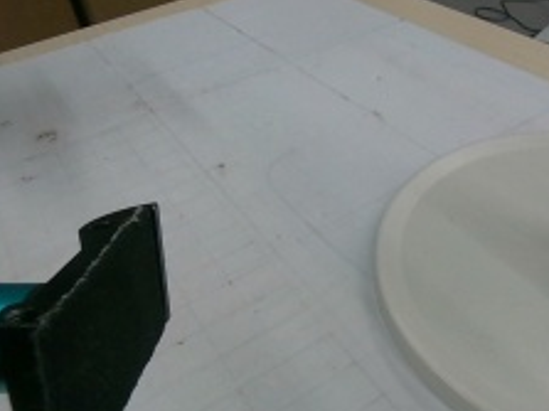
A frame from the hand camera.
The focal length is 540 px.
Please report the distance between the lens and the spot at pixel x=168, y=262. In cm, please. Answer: approx. 29.9cm
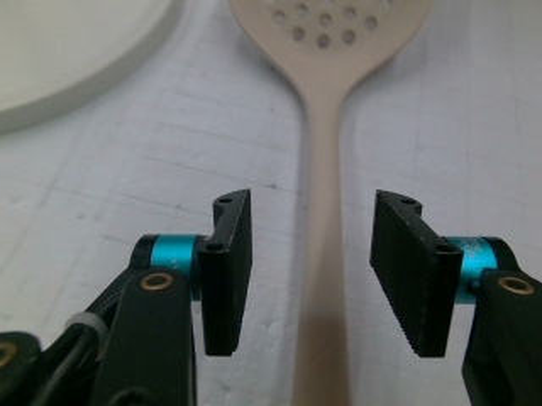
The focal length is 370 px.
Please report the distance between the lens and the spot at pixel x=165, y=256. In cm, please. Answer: approx. 7.7cm
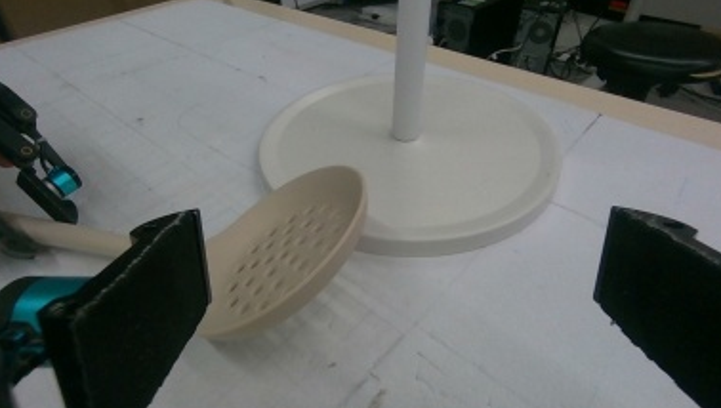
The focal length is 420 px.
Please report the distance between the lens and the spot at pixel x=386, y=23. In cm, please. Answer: approx. 243.6cm
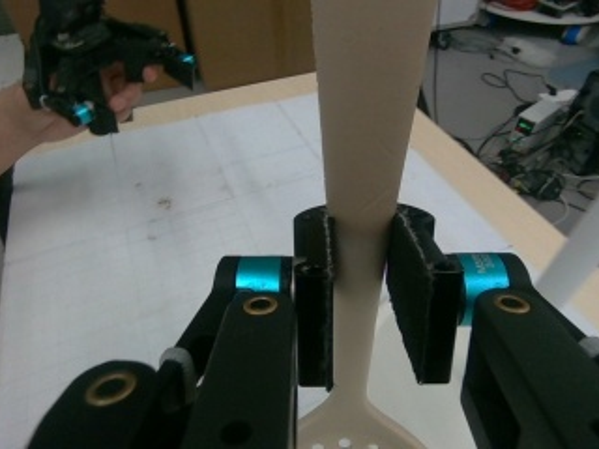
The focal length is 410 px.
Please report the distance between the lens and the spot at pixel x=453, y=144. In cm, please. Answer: approx. 58.7cm
